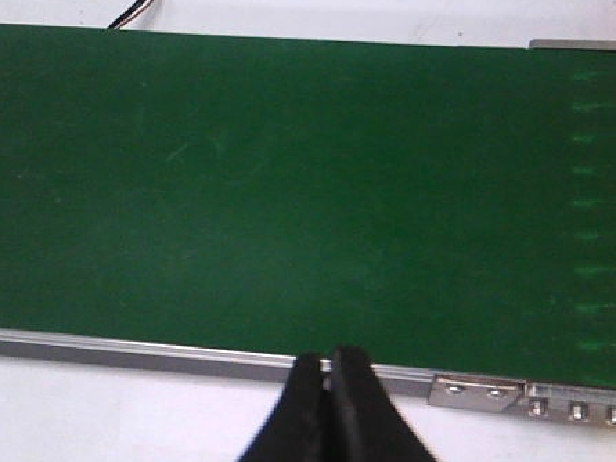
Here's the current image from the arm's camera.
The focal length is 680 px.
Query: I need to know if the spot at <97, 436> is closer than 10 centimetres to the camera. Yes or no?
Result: No
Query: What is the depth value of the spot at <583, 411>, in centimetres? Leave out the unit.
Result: 25.7
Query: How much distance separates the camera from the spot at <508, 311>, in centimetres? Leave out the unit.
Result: 26.5
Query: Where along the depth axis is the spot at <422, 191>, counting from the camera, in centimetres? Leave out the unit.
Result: 28.7
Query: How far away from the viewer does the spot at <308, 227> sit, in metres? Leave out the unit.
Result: 0.287
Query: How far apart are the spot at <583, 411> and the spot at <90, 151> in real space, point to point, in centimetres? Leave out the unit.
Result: 23.3
